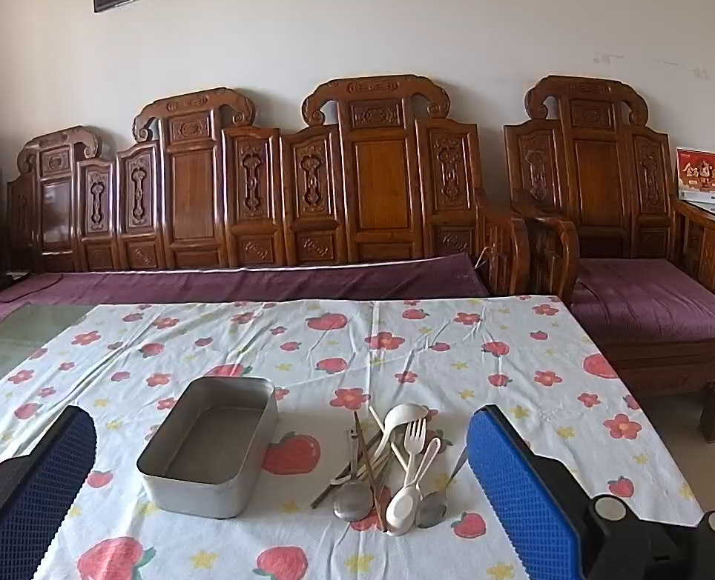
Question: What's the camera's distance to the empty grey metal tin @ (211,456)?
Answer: 52 centimetres.

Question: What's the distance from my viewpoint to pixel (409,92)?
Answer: 149 centimetres.

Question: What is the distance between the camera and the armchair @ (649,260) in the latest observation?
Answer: 142 centimetres.

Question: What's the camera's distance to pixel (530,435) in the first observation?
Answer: 54 centimetres.

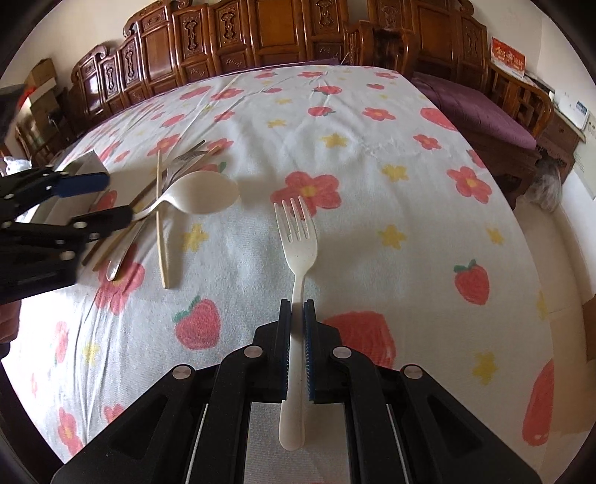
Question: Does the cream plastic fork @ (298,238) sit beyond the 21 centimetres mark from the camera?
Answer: No.

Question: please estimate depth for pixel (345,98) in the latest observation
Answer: 29 centimetres.

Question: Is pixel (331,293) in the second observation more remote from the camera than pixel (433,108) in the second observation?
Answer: No.

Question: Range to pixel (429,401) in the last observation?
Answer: 5 centimetres.

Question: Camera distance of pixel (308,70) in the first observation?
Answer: 153 centimetres.

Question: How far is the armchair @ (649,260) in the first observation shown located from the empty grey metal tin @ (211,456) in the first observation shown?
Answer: 157 centimetres.

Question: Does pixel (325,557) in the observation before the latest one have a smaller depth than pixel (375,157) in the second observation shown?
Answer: No.

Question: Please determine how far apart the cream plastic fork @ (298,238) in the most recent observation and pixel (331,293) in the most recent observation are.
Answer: 4 centimetres.

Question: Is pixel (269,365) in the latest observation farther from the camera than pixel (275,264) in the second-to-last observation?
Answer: No.

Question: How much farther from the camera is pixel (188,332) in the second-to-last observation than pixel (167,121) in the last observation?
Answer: 53 centimetres.

